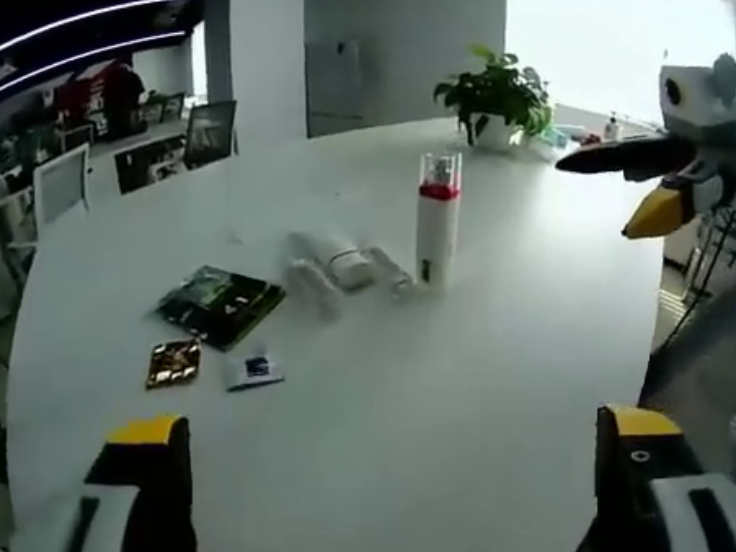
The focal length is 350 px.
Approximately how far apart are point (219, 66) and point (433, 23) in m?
1.896

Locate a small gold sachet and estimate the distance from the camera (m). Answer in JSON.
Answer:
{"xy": [170, 363], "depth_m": 0.316}

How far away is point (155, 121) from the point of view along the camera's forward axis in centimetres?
294.5

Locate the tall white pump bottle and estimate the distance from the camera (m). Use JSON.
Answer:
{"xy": [438, 216], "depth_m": 0.361}

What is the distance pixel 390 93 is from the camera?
116.42 inches

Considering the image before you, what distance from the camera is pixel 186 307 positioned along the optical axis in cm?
39.0

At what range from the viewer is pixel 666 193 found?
0.150m

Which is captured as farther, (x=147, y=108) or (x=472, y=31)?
(x=147, y=108)

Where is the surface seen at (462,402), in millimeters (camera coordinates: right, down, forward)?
(80, 111, 278)

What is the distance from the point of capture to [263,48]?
2.384 meters

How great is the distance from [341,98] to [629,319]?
11.606 feet

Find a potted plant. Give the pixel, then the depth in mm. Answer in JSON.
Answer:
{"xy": [495, 98], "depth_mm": 917}

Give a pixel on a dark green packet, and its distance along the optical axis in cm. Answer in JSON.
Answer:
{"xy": [221, 302], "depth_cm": 40.0}

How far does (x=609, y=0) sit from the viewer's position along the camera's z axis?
51.57 inches

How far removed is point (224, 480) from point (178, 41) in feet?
21.499

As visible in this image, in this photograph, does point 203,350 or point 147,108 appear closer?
point 203,350

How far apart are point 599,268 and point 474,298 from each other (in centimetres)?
22.8

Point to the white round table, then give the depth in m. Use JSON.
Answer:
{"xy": [405, 436], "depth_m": 0.254}

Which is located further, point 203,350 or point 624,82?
point 624,82

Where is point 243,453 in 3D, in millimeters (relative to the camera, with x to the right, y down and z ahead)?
(-103, 144, 241)

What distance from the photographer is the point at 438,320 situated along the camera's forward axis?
0.369m

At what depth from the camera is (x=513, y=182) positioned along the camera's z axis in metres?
0.761
